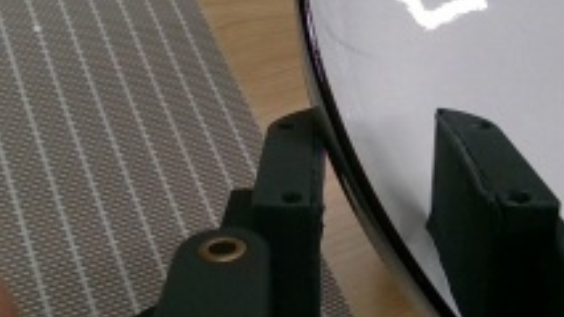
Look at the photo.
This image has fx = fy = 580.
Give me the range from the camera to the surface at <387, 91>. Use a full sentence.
The camera's distance to the surface at <387, 91> comes out to 13.0 cm.
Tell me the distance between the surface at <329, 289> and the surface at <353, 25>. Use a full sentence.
The straight-line distance between the surface at <329, 289> and the surface at <353, 25> is 12.7 cm.
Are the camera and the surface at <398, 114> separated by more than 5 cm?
yes
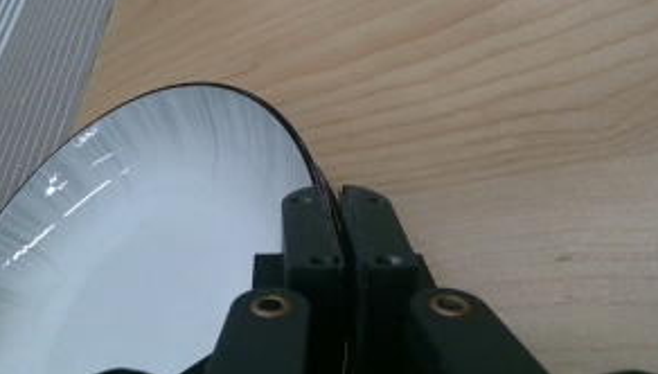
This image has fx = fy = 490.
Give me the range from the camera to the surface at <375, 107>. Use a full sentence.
The camera's distance to the surface at <375, 107> comes out to 18.5 cm.
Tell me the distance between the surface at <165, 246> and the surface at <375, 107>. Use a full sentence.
The straight-line distance between the surface at <165, 246> and the surface at <375, 107> is 9.3 cm.
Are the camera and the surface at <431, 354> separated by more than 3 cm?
yes
